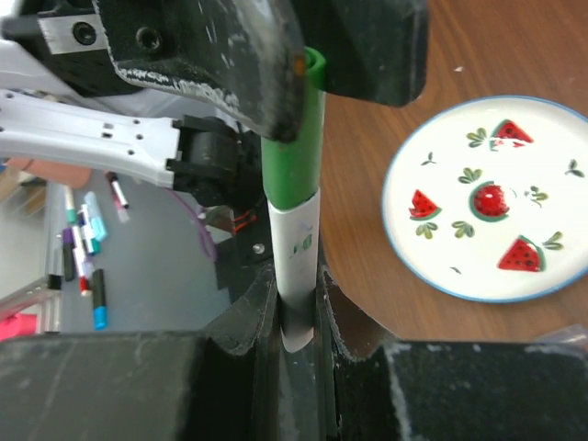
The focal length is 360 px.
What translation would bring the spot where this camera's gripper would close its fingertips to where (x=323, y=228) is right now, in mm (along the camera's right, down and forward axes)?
(29, -15, 298)

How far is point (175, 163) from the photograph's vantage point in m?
0.366

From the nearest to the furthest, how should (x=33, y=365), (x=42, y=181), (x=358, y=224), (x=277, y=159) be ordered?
(x=33, y=365) < (x=277, y=159) < (x=358, y=224) < (x=42, y=181)

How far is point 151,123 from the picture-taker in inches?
14.59

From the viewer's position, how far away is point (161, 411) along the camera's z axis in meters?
0.031

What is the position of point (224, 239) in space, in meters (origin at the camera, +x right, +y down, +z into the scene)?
(-0.109, 0.019, 0.515)

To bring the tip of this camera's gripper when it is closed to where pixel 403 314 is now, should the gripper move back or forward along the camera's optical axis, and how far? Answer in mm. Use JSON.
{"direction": "forward", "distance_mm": 225}

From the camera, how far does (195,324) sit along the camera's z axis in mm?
504

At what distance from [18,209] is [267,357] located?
2.572 metres

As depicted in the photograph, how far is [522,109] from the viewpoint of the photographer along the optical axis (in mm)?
352

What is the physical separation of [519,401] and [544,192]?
36.7 centimetres

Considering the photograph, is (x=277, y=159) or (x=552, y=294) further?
(x=552, y=294)

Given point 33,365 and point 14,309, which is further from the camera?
point 14,309

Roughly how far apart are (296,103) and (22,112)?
389mm

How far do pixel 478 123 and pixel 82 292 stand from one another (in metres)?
0.665

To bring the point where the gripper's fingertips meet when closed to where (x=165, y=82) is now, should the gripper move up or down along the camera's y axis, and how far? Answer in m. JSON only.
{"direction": "up", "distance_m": 0.051}

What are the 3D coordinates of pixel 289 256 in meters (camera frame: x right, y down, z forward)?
(-0.003, 0.009, 0.108)

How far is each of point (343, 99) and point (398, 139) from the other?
0.341ft

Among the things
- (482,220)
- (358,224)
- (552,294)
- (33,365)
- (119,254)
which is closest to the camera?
(33,365)

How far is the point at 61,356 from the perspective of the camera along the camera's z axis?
0.033 meters

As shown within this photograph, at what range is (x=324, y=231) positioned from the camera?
445 mm

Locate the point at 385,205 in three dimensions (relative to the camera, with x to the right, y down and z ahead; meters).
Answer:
(0.091, -0.022, 0.391)

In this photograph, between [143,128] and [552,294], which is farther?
[143,128]

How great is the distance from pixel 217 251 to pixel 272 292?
423mm

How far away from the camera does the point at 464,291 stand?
1.105 feet

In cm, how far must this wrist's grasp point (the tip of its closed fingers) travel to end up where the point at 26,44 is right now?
20.2

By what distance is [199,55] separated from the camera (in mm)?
68
